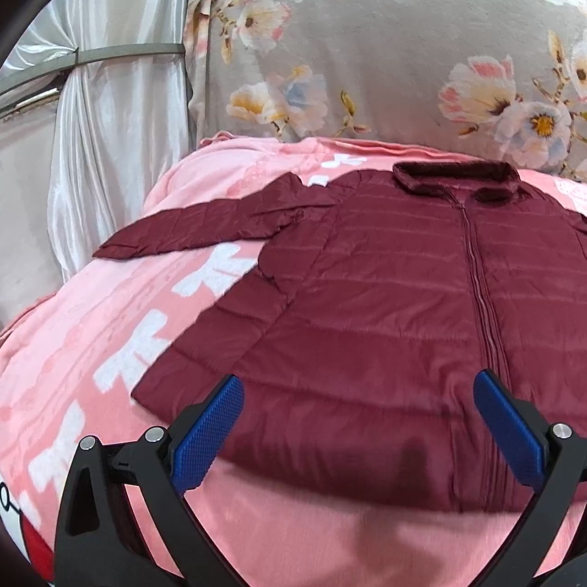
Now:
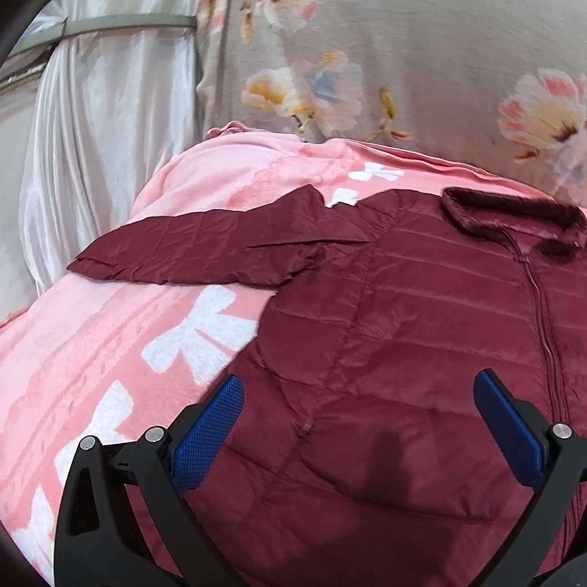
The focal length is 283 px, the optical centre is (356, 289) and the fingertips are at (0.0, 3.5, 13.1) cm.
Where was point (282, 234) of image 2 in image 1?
[271, 205]
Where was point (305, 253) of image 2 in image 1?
[289, 214]
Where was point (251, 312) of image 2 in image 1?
[252, 254]
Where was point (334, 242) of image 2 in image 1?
[310, 206]
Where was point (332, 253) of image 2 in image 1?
[308, 213]
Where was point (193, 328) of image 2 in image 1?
[211, 268]
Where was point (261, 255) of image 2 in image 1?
[257, 219]
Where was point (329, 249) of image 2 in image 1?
[306, 211]
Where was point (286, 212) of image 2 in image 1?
[273, 191]
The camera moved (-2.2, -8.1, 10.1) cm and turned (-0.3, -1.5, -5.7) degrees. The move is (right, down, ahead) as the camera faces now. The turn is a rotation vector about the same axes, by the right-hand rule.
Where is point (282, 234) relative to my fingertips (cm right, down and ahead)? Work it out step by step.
Same point in image 1: (271, 205)
Lens distortion: too large to triangulate
Estimated depth ≈ 31.0 cm
Right of the camera ≈ -8.5 cm
Down from the camera ≈ -6.3 cm
From the fingertips = (right, down, depth) − fingertips = (-8.5, -6.3, 31.0) − (0.0, 3.5, 13.1) = (-8.5, -9.8, 17.9) cm
Between the fingers? no
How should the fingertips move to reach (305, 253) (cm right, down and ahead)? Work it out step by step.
Same point in image 1: (289, 214)
Lens distortion: too large to triangulate
Estimated depth ≈ 28.8 cm
Right of the camera ≈ -5.4 cm
Down from the camera ≈ -3.8 cm
From the fingertips = (right, down, depth) − fingertips = (-5.4, -3.8, 28.8) − (0.0, 3.5, 13.1) = (-5.4, -7.3, 15.7) cm
Between the fingers? no
